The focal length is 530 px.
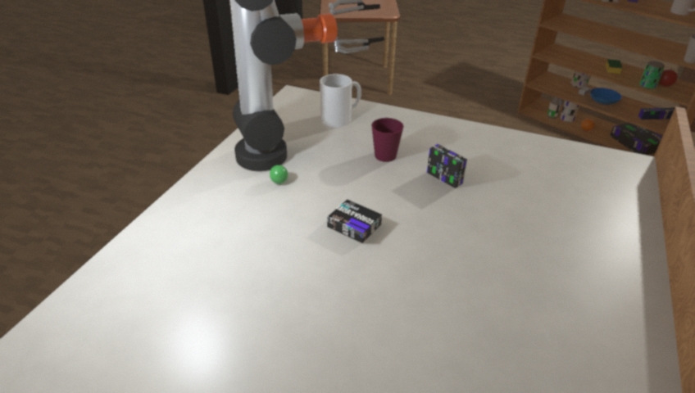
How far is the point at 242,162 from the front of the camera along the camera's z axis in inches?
49.15

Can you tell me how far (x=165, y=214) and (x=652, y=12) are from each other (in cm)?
227.2

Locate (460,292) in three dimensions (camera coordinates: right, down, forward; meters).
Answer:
(0.203, 0.174, 0.958)

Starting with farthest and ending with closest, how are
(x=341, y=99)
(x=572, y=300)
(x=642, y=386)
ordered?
1. (x=341, y=99)
2. (x=572, y=300)
3. (x=642, y=386)

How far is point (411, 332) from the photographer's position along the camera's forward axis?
0.886 meters

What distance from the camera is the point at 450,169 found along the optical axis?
1195mm

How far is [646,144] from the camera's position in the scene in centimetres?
259.8

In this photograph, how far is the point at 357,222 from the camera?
41.92 inches

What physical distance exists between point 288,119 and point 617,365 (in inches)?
38.25

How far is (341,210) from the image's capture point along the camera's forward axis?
109.3 cm

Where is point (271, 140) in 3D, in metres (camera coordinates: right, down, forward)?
(-0.174, -0.129, 1.221)

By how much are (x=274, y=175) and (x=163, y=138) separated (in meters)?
1.732

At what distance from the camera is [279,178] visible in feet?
3.898

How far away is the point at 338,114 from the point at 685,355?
91.9 centimetres

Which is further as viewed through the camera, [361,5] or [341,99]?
[341,99]

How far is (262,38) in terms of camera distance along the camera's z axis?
107.8 cm

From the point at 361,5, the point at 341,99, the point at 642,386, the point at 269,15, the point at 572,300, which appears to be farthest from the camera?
the point at 341,99

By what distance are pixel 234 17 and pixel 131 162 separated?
1.688 metres

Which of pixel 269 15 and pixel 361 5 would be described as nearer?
pixel 269 15

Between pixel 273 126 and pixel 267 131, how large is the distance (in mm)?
17

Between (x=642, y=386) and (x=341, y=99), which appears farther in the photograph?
(x=341, y=99)

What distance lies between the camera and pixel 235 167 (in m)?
1.265

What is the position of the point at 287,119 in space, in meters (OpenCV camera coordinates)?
(-0.164, -0.209, 1.450)
